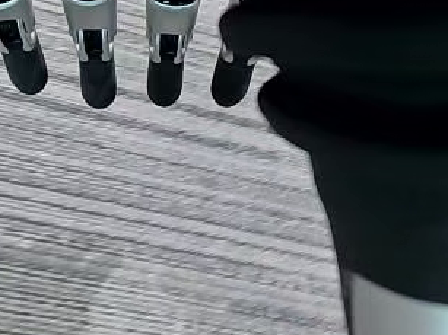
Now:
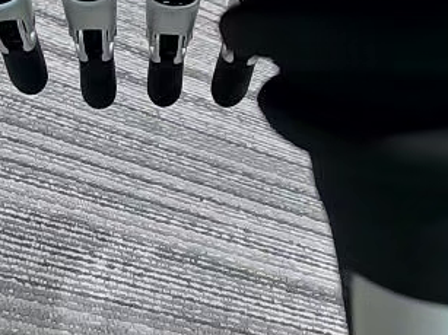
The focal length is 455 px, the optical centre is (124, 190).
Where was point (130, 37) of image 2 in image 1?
hidden
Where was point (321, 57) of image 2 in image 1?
on the gripper
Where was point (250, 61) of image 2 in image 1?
on the gripper
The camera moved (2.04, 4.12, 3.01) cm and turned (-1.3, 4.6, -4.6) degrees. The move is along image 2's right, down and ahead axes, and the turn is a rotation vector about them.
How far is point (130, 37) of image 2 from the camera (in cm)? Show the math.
Match in image 1: hidden, so can't triangulate
Estimated depth: about 42.1 cm
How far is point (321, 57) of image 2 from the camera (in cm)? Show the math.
Match in image 1: it moves with the camera, so can't triangulate
Estimated depth: about 5.6 cm
